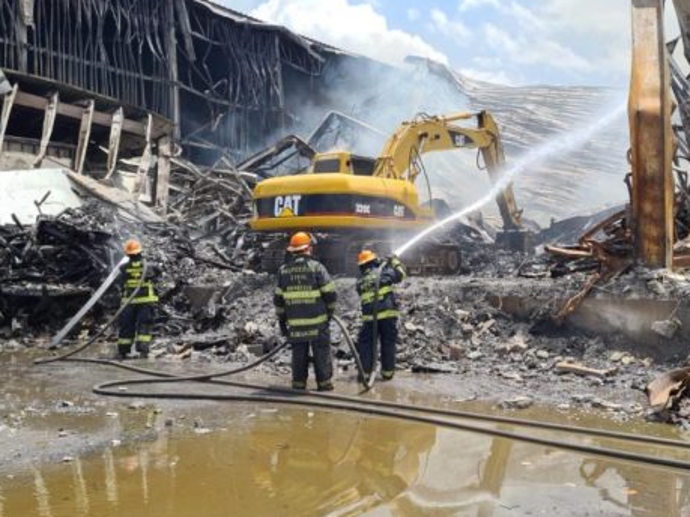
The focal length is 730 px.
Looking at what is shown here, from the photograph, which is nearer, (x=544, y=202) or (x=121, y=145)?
(x=121, y=145)

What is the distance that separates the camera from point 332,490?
4140 millimetres

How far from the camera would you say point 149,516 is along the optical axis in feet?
12.3

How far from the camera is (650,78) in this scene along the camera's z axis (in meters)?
7.91

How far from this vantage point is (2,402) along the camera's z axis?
257 inches

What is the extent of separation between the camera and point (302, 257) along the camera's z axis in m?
6.87

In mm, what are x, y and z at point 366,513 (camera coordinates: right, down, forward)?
(110, 1322, 3785)

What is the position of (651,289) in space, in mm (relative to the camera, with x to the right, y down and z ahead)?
(3297, 331, 7756)

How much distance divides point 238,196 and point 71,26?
7.41 metres

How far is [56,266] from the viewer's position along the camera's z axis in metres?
11.1

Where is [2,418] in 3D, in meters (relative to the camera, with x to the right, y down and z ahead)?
(-2.74, 1.28, 5.88)

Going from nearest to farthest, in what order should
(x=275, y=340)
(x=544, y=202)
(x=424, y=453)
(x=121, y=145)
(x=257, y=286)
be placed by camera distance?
(x=424, y=453)
(x=275, y=340)
(x=257, y=286)
(x=121, y=145)
(x=544, y=202)

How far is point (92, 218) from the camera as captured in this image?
12040 millimetres

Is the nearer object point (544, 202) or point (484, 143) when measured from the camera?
point (484, 143)

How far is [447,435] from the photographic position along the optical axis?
5.33 meters

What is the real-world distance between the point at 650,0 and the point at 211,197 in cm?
1070

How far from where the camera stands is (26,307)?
10.8 m

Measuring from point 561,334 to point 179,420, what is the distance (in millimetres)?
4601

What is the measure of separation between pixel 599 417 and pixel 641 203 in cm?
309

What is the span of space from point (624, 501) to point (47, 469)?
11.2ft

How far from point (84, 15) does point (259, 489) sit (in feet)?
59.8

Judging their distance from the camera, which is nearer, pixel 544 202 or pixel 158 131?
pixel 158 131

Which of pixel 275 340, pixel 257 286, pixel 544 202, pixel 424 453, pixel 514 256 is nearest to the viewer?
pixel 424 453
